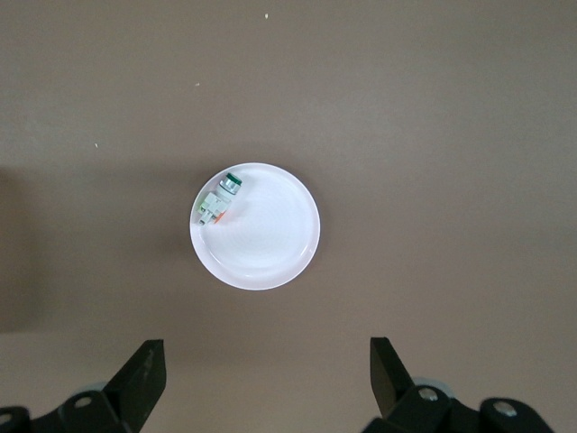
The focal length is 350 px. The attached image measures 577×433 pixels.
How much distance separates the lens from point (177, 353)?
1.791 ft

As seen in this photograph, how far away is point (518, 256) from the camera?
1.705 ft

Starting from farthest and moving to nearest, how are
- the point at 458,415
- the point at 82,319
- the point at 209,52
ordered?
1. the point at 82,319
2. the point at 209,52
3. the point at 458,415

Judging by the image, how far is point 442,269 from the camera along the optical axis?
52.3 centimetres

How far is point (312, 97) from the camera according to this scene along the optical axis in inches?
18.70

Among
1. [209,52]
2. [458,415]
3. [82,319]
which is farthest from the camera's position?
[82,319]

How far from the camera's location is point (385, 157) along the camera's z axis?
491 millimetres

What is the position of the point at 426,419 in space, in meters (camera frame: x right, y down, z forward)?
(0.037, 0.054, 0.093)

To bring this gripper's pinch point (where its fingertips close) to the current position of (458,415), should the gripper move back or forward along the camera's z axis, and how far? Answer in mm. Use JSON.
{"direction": "back", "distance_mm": 64}

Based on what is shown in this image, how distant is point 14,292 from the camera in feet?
1.722

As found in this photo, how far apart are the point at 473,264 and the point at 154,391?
506 millimetres

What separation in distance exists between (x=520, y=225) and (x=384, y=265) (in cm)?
20.8

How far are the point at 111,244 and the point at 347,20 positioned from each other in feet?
1.498

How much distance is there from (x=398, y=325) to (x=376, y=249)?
128 millimetres

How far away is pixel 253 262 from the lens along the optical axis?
0.518m

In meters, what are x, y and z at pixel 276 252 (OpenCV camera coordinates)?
(-0.021, 0.050, 0.514)

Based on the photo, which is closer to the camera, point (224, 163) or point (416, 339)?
point (224, 163)

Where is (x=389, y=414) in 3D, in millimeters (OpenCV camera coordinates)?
(27, 53, 93)

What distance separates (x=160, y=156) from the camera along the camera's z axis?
1.603 feet

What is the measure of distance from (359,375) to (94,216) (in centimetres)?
47.3

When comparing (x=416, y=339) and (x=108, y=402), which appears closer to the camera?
(x=108, y=402)

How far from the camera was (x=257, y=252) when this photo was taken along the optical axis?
1.687 ft

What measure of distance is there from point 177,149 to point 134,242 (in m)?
0.152

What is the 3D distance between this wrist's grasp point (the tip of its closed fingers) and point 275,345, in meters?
0.406

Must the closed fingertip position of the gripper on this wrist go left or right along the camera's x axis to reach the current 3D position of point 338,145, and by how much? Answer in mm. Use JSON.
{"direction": "right", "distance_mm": 78}

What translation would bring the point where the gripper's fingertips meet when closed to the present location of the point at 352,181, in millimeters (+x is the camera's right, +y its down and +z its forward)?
(98, -111, 334)

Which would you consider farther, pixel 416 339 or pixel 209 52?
pixel 416 339
